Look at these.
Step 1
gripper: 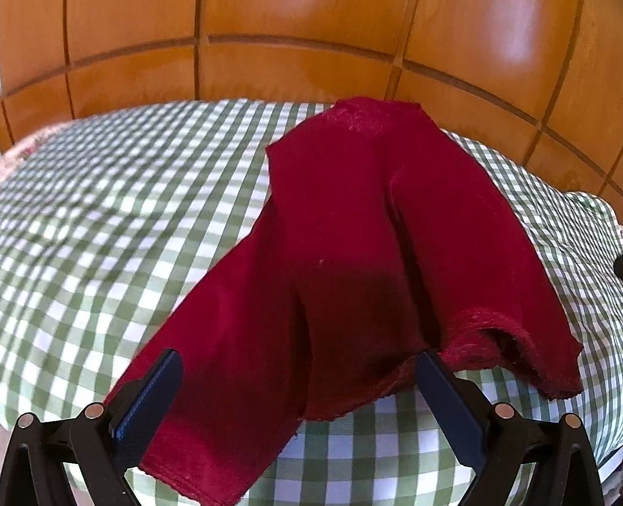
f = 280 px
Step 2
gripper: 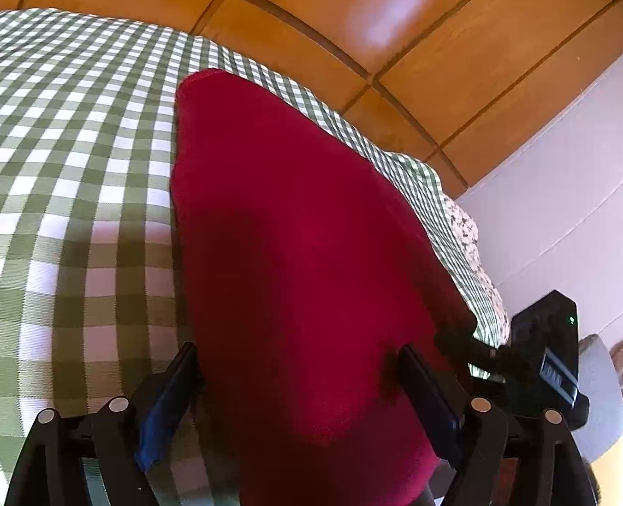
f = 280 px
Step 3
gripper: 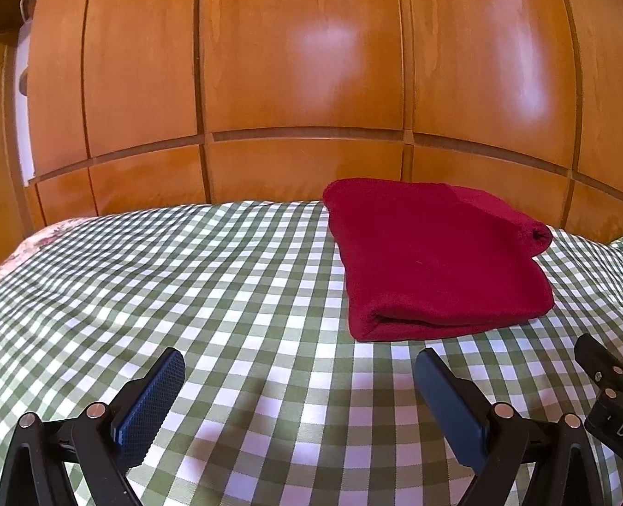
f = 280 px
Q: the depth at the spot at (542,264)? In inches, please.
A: 11.6 in.
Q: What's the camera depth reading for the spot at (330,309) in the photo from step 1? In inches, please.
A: 6.6 in.
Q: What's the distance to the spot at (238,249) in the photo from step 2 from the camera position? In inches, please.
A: 4.9 in.
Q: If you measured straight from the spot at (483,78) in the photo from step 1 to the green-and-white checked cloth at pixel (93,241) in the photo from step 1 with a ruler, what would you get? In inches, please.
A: 27.1 in.
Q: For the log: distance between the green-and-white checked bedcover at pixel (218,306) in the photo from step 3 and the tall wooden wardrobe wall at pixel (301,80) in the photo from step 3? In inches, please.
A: 15.5 in.
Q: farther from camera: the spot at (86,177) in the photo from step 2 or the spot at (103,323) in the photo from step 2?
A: The spot at (86,177) in the photo from step 2.
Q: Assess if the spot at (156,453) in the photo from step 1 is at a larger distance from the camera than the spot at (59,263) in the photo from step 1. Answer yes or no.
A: No.
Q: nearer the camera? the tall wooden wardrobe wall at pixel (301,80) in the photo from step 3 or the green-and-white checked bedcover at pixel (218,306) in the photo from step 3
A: The green-and-white checked bedcover.
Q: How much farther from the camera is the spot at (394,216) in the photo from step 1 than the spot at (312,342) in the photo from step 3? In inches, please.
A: 1.4 in.
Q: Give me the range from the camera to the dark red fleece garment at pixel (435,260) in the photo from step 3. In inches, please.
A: 8.4 in.
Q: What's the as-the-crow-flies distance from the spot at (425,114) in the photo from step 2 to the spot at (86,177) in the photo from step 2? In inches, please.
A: 31.1 in.
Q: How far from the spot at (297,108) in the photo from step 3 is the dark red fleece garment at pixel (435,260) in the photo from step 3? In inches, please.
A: 14.5 in.
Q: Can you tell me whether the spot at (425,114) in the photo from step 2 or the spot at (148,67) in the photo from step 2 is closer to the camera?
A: The spot at (148,67) in the photo from step 2.
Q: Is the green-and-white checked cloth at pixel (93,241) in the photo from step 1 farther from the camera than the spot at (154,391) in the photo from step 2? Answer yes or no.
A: Yes.
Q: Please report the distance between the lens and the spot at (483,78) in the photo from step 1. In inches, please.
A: 16.3 in.
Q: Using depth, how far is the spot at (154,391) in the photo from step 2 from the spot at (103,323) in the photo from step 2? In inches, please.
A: 1.7 in.
